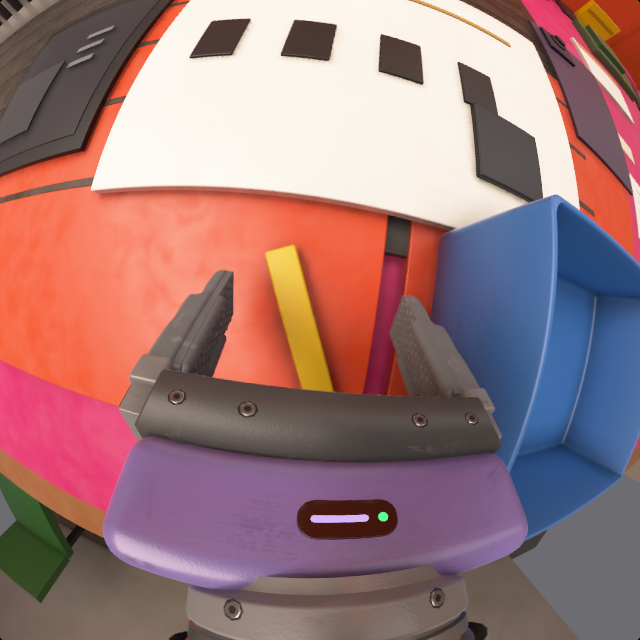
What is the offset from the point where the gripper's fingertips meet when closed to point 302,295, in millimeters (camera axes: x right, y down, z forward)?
(-10, -7, 31)

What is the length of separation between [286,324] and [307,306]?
0.062 feet

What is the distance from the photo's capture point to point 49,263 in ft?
0.555

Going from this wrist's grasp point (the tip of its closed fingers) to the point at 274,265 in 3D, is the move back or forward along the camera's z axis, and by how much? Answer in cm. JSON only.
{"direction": "forward", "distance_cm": 2.7}

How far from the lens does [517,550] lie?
4.569 ft

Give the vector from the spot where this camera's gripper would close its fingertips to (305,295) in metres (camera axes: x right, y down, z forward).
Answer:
(-0.008, -0.007, 0.031)

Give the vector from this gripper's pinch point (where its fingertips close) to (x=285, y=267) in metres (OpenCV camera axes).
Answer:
(-0.022, -0.026, 0.028)

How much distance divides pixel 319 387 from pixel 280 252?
0.099 m

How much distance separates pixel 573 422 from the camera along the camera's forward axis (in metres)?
0.236

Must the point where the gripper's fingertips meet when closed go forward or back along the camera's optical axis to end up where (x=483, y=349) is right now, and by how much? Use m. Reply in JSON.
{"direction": "back", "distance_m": 0.018}

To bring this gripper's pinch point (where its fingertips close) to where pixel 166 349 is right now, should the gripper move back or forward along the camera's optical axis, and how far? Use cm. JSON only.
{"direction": "back", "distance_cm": 7.2}

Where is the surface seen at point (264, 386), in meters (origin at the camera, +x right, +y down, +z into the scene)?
(-0.014, 0.017, 0.066)

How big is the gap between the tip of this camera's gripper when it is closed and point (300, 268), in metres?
0.041

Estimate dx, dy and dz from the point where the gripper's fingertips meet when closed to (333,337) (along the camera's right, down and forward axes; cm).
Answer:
(1.2, 2.2, 5.0)

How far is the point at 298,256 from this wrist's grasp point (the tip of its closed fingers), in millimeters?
47

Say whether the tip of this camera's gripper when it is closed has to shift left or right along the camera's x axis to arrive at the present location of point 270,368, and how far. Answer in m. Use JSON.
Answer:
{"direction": "left", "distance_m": 0.036}

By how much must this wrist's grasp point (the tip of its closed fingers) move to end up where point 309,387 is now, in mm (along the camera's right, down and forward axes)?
(-6, 58, 37)

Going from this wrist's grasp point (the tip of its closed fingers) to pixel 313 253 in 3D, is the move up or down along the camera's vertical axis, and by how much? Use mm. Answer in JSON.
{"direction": "up", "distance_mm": 40}

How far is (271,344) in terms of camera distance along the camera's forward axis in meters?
0.199

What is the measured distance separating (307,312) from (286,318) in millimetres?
15
